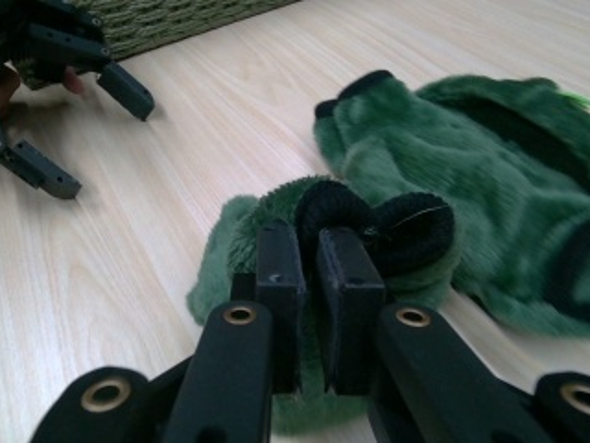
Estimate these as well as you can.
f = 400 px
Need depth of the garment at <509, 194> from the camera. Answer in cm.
It's roughly 19.3 centimeters from the lens.
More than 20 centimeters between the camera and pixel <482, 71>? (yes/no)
Yes
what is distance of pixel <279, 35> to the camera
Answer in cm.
About 35.7 centimeters from the camera.
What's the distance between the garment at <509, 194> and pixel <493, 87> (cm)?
Best guess: 8.9 centimeters.
